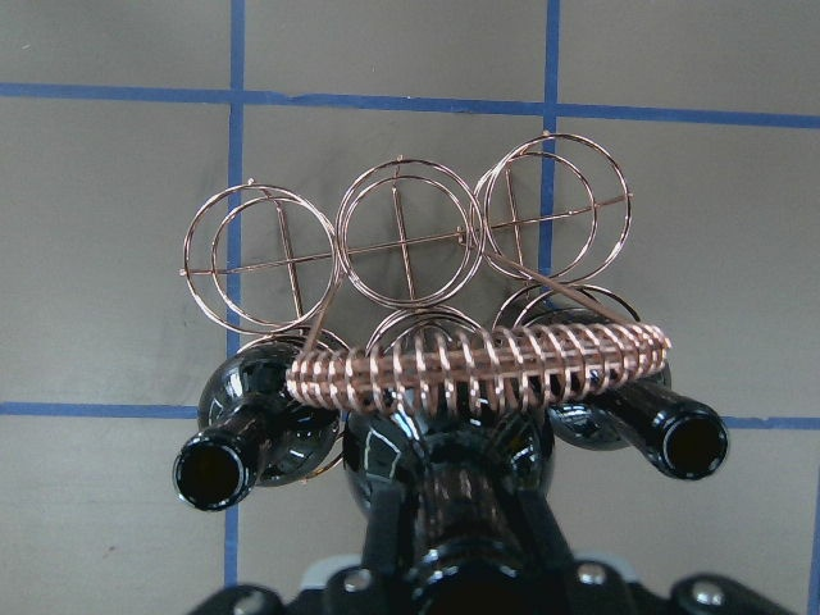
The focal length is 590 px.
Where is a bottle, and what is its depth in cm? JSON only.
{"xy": [263, 438], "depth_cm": 22.4}
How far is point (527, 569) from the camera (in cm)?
11.6
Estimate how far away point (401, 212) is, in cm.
45.0
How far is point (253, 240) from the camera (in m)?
0.448
